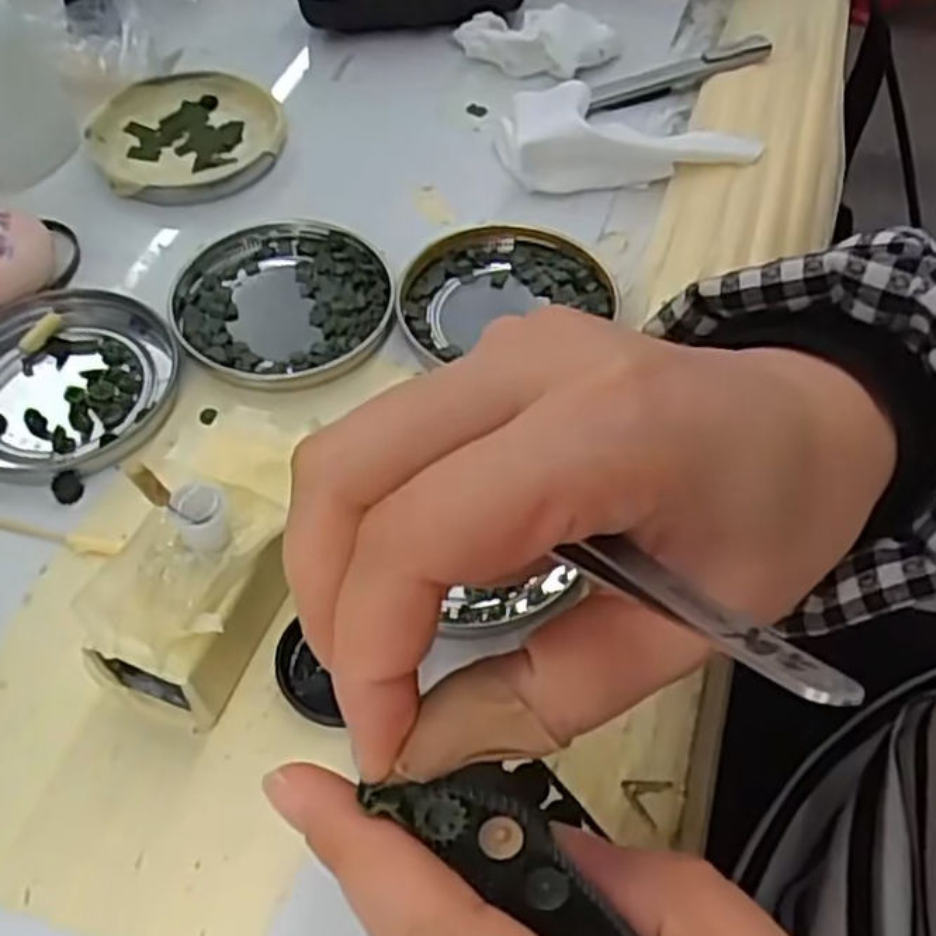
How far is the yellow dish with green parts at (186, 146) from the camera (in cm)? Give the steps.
Edges: (89, 151), (287, 125)
Physical size ≈ 8.5 cm
Apparent size = sqrt((287 - 89)^2 + (151 - 125)^2) = 200 px
Focal length ≈ 910 px
Depth = focal length * physical size / apparent size = 910 * 8.5 / 200 = 38.7 cm
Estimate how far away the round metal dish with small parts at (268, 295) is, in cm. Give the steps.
Edges: (169, 305), (394, 305)
Physical size ≈ 8.2 cm
Apparent size = 394 - 169 = 225 px
Depth = focal length * physical size / apparent size = 910 * 8.2 / 225 = 33.2 cm
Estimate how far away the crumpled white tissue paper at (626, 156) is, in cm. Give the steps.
Edges: (509, 173), (762, 144)
Physical size ≈ 10.7 cm
Apparent size = sqrt((762 - 509)^2 + (173 - 144)^2) = 255 px
Depth = focal length * physical size / apparent size = 910 * 10.7 / 255 = 38.2 cm
